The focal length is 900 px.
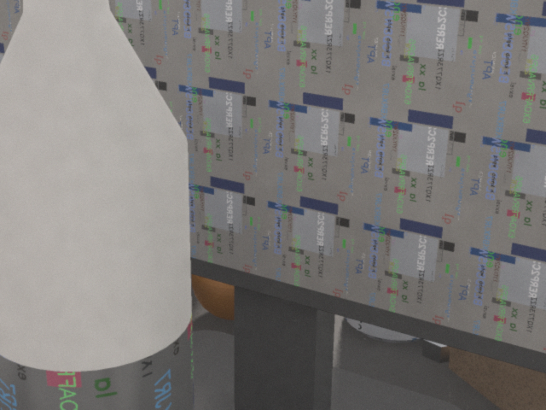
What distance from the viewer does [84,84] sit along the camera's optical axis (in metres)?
0.323

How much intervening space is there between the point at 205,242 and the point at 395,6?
7.13 inches

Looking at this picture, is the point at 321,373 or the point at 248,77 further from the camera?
the point at 321,373

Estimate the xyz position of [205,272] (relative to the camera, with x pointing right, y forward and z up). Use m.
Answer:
(-0.040, 0.529, -0.040)

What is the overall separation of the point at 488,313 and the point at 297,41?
0.541ft

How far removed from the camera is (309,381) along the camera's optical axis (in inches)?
20.87

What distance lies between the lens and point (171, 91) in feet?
1.626

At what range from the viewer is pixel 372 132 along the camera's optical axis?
444 millimetres

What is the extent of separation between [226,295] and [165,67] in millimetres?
220

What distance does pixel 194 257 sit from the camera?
0.528 m

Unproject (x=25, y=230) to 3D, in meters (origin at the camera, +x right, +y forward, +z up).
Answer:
(-0.090, 0.327, -0.009)

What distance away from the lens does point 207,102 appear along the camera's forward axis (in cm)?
48.6

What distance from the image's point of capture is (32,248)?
32.9 centimetres

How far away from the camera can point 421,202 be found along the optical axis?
44.3 cm

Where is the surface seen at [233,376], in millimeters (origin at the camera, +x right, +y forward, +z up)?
(-27, 604, -115)

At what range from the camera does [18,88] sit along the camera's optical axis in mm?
325

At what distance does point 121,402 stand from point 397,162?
7.01 inches

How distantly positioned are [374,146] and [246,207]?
88 millimetres

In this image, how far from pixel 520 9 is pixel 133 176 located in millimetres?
185
